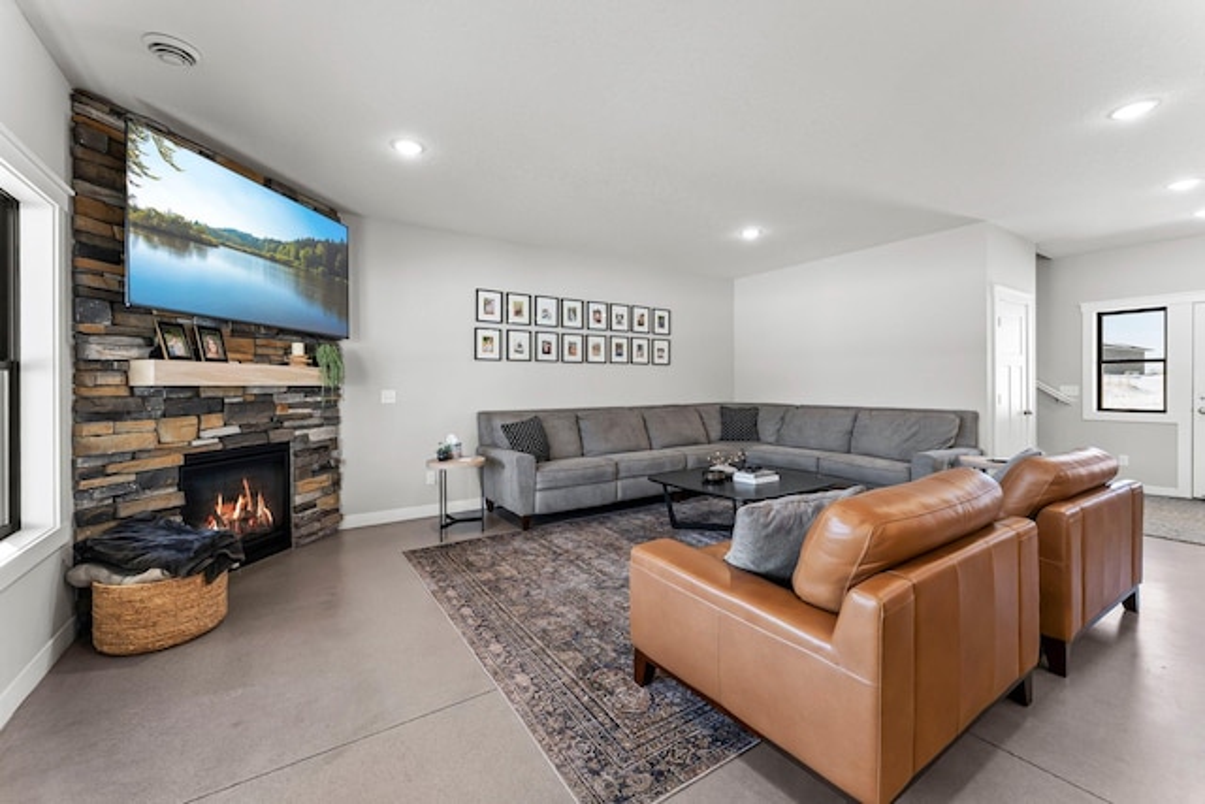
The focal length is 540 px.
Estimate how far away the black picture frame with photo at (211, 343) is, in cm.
314.9
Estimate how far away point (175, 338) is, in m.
2.909
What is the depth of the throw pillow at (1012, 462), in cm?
225.2
